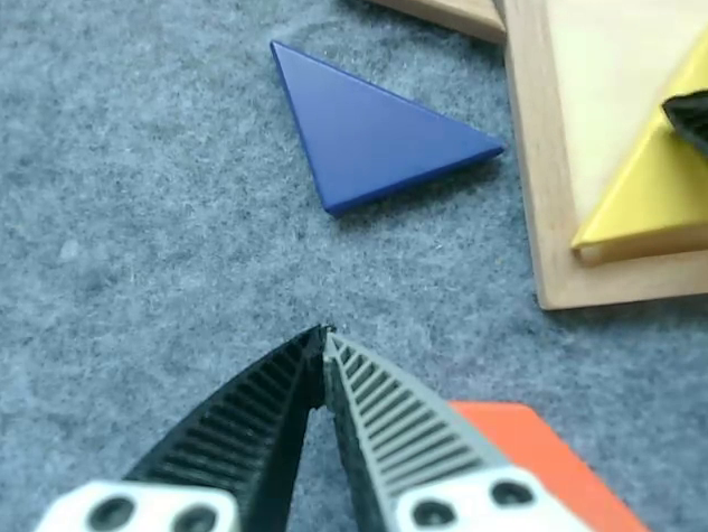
What's the range from the camera to pixel 403,414 (centimeters)? Number only.

8.9

I'm trying to figure out if pixel 312,392 or pixel 239,447 is closer to the camera. Which?

pixel 239,447

Find the distance between pixel 312,392 and pixel 669,253. Use centimeters. Number only.

8.6

